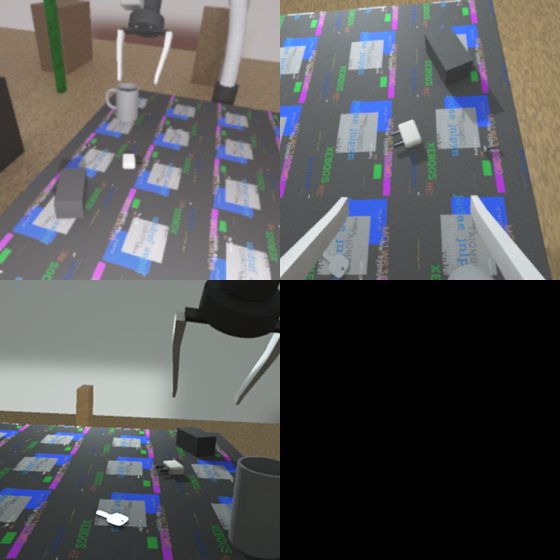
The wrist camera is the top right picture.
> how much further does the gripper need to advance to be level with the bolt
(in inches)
6.3 inches.
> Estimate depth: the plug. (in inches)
12.3 inches.
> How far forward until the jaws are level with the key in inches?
3.6 inches.
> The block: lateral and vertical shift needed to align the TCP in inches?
Right 2.0 inches, up 4.8 inches.
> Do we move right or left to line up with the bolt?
Right.
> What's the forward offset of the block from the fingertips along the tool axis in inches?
8.9 inches.
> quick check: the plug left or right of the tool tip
Left.
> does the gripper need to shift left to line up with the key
Yes.
